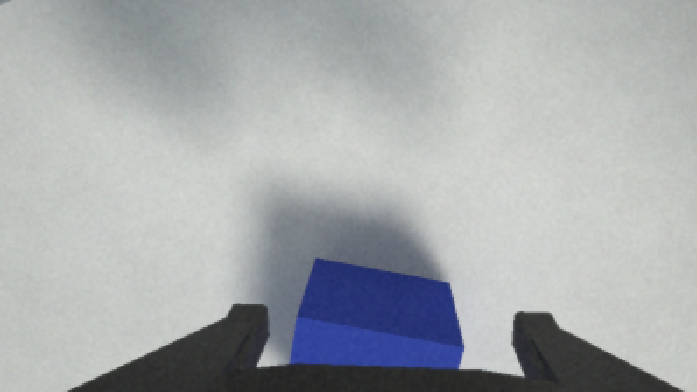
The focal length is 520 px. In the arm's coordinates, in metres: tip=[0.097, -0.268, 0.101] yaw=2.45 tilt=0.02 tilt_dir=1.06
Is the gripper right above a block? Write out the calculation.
Block: at (375, 319)
Going straight down, the gripper lands at: (389, 234)
Error right in the picture ≈ -0.004 m
Error up in the picture ≈ -0.015 m
Picture right, in the arm's axes = (cos(yaw), sin(yaw)) = (cos(2.45), sin(2.45)) = (-0.770, 0.638)
Picture up, in the arm's axes = (-sin(yaw), cos(yaw)) = (-0.638, -0.770)
Move = error right × picture right + error up × picture up = -0.004 × (-0.770, 0.638) + (-0.015) × (-0.638, -0.770) = (0.013, 0.009) m
Goal = tip + move = (0.097, -0.268) + (0.013, 0.009) = (0.110, -0.259) m
Length of the move = √(0.013² + 0.009²) = 0.016 m
Lined up (within 0.02 m)? 0.016 < 0.02, so yes
